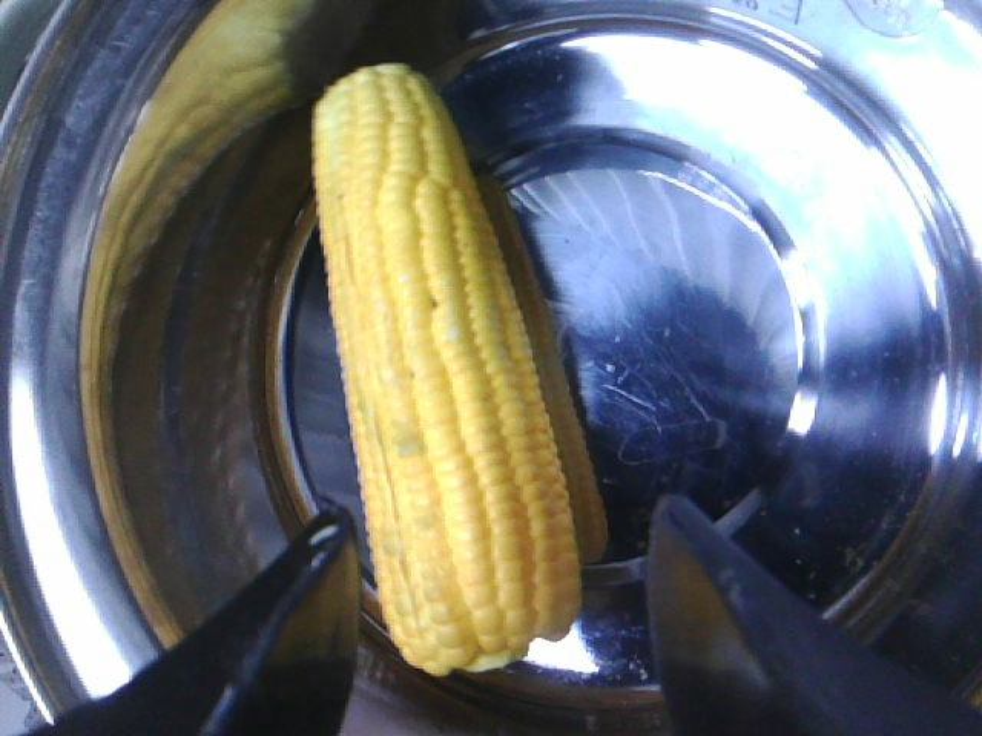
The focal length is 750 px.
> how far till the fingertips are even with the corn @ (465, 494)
Estimated 0.046 metres.
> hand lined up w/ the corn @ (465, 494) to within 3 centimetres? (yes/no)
yes
